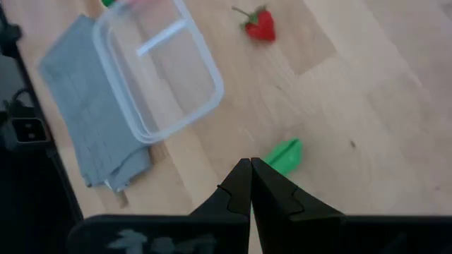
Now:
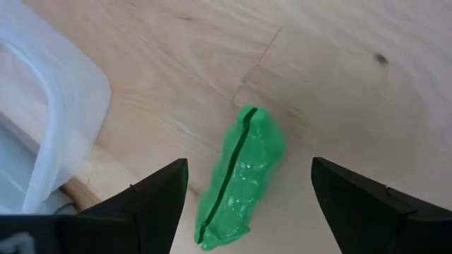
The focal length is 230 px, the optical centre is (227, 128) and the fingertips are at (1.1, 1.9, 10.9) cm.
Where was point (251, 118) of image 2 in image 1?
[295, 143]
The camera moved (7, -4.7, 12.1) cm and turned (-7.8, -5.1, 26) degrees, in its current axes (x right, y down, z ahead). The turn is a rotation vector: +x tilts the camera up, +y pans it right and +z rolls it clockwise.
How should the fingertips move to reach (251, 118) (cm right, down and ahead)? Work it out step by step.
Same point in image 1: (295, 143)
Lens distortion: small
Corrected for the turn = (295, 143) rotated by (7.8, 5.1, -26) degrees = (311, 75)
Disparity in x = 311 - 251 = 60 px
Pixels from centre = 311 - 227 = 84 px
Depth = (focal length * move right - pixels from centre * move ahead) / disparity = (230 * 7 - 84 * 12.1) / 60 = (1610 - 1016.4) / 60 = 593.6 / 60 = 9.9 cm
Right of the camera = (x - centre x) * depth / focal length = (251 - 227) * 9.9 / 230 = 1.0 cm
Down from the camera = (y - centre y) * depth / focal length = (118 - 128) * 9.9 / 230 = -0.4 cm
Offset = (right, down, depth) - fingertips = (1.0, -0.4, 9.9) - (1.1, 1.9, 10.9) = (-0.1, -2.3, -1.0) cm
Would the fingertips close on that exact spot? no
